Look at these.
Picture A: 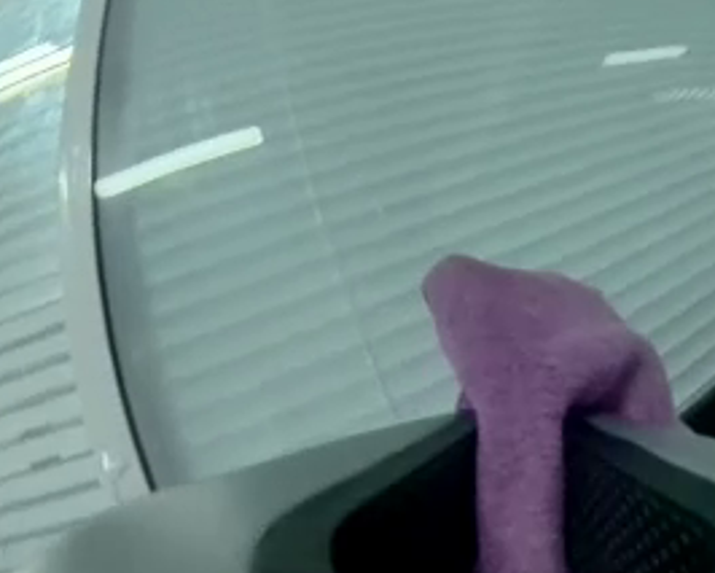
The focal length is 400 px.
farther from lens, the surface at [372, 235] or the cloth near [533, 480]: the surface at [372, 235]
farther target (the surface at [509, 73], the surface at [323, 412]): the surface at [509, 73]
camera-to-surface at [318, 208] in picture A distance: 29.2 cm
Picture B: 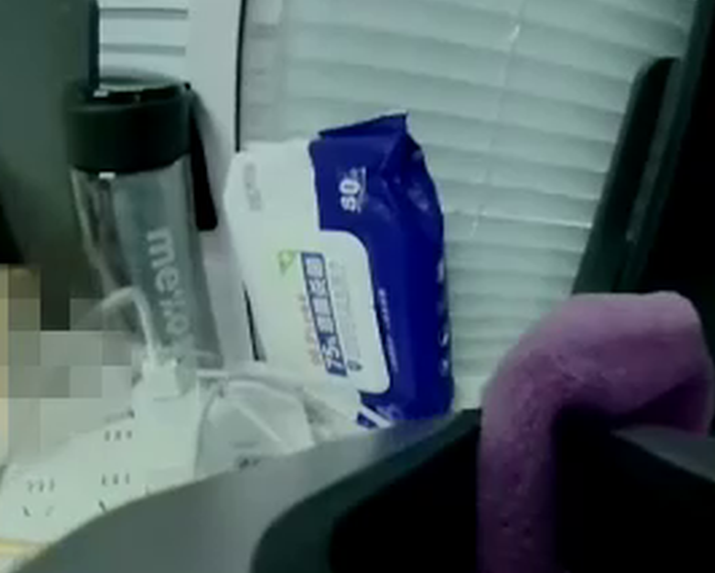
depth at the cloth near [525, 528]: 8.8 cm
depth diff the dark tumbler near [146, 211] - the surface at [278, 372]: -5.6 cm
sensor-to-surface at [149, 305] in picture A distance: 28.3 cm
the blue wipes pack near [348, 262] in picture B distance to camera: 20.8 cm
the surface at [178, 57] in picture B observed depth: 21.8 cm
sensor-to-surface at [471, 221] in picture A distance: 28.2 cm
